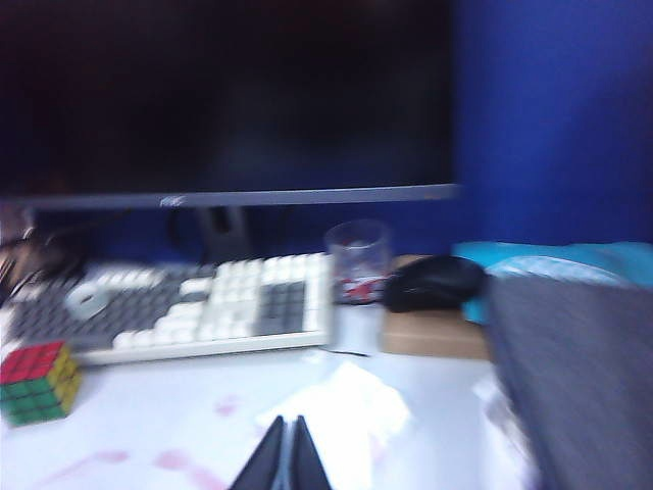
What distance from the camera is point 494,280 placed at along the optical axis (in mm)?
426

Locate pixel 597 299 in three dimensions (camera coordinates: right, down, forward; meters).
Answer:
(0.230, 0.049, 0.404)

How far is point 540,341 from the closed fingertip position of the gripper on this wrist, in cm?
31.2

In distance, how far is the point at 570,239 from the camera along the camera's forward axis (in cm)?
63.6

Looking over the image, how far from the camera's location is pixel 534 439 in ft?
0.967

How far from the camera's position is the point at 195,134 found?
19.70 inches

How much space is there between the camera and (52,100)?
0.502m

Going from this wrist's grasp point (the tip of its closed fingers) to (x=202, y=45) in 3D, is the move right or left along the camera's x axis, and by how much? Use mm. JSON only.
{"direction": "left", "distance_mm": 118}

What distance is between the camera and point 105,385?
1.770ft

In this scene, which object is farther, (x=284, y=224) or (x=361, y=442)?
(x=284, y=224)

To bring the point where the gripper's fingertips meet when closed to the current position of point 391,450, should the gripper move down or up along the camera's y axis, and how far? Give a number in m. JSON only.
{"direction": "down", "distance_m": 0.145}

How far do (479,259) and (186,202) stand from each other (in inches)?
13.59

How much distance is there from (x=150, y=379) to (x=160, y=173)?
0.237 m

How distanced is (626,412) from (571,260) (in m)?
0.219

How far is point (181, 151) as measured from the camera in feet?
1.682

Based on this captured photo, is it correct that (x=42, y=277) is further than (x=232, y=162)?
Yes

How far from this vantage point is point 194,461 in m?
0.429

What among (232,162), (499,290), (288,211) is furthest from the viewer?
(288,211)

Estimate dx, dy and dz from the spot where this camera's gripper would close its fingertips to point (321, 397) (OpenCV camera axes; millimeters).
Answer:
(-2, 119, 376)

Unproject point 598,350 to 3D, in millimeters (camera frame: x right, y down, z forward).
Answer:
(198, 80, 347)

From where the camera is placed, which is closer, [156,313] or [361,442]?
[361,442]

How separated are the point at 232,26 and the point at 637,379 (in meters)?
0.447

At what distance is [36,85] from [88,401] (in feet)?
1.142

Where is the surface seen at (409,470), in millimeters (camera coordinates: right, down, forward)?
(65, 190, 392)

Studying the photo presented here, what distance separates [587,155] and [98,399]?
2.113 ft

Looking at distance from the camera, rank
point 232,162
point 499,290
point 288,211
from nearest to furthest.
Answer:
point 499,290 < point 232,162 < point 288,211

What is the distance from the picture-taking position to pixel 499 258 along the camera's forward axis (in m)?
0.522
